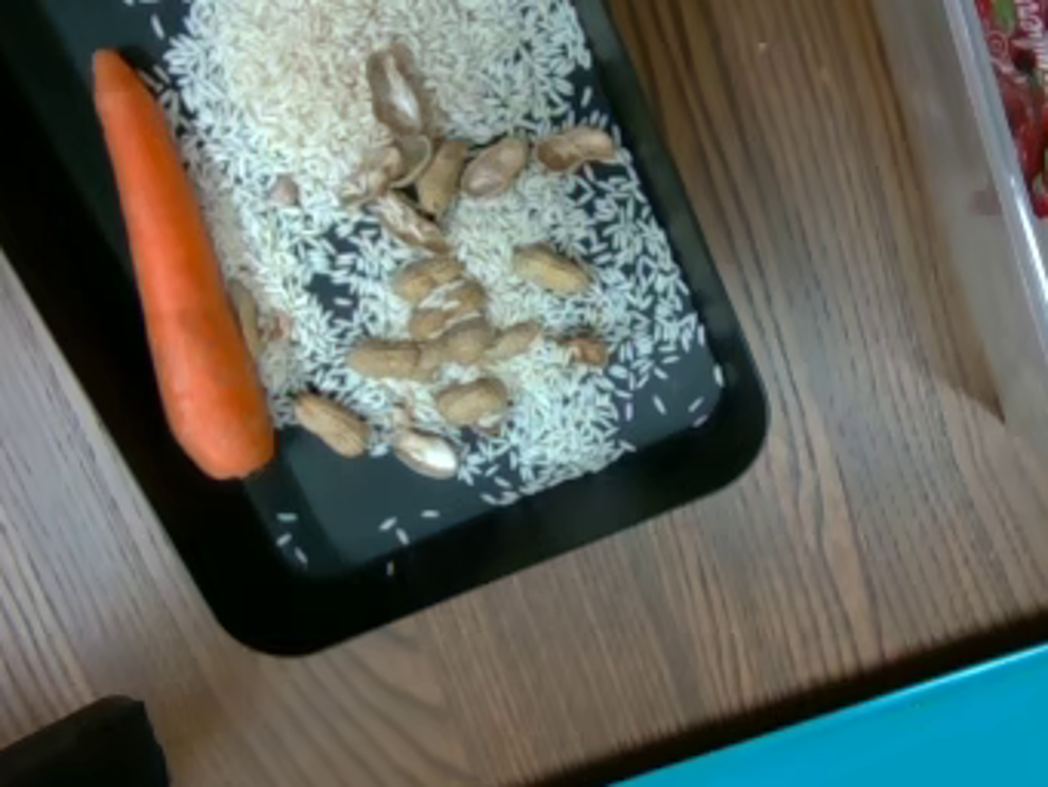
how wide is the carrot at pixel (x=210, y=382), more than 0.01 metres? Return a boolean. true
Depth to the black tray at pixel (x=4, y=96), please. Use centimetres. 30 centimetres
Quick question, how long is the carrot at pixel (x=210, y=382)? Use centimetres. 13 centimetres
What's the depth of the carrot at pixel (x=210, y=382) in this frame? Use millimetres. 308 millimetres
